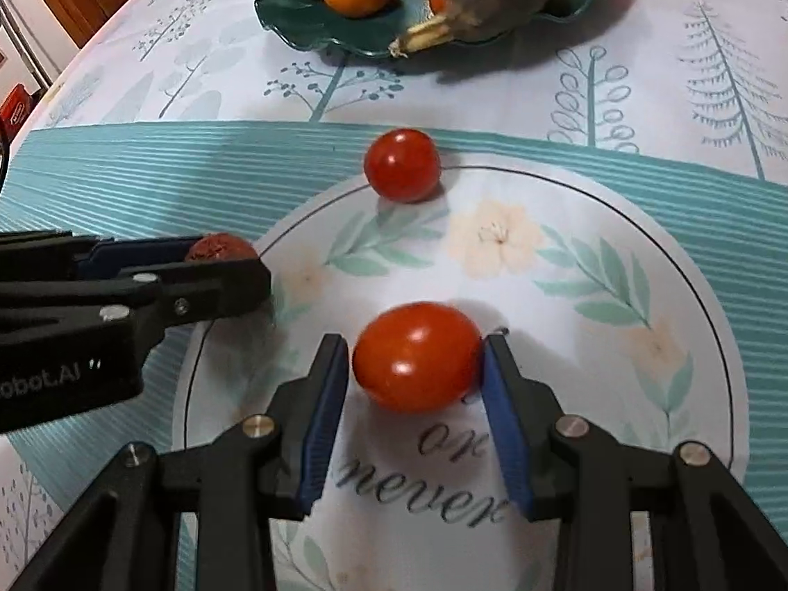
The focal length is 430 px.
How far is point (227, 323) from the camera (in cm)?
15.3
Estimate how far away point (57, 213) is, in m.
0.222
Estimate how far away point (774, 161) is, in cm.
13.7
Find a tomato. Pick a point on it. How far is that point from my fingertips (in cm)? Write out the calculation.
Where the fingertips would meet: pixel (416, 351), depth: about 12.9 cm
Tomato: pixel (416, 356), depth: about 10.6 cm
Forward = object depth - fingertip depth = 10.6 - 12.9 = -2.3 cm
Right of the fingertips: about 0.0 cm
Down from the fingertips: about -0.5 cm
Total distance = sqrt(forward^2 + right^2 + down^2) = sqrt((-2.3)^2 + 0.0^2 + (-0.5)^2) = 2.4 cm
